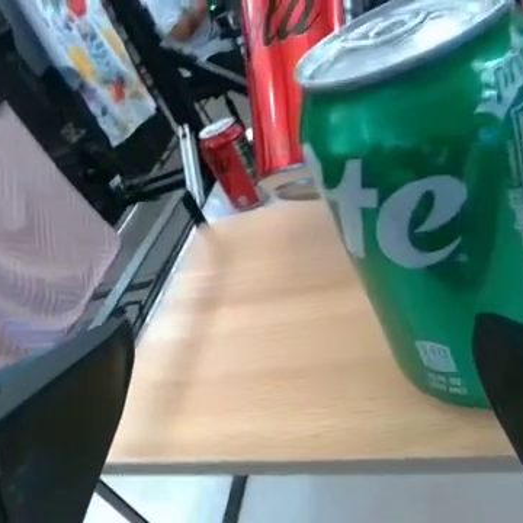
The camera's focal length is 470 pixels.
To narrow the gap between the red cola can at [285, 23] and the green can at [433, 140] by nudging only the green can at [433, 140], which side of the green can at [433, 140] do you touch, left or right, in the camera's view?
right
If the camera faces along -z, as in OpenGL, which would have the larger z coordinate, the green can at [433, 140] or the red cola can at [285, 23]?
the green can
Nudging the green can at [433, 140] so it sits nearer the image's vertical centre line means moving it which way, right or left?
left
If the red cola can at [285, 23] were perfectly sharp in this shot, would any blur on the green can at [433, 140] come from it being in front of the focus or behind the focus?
in front of the focus
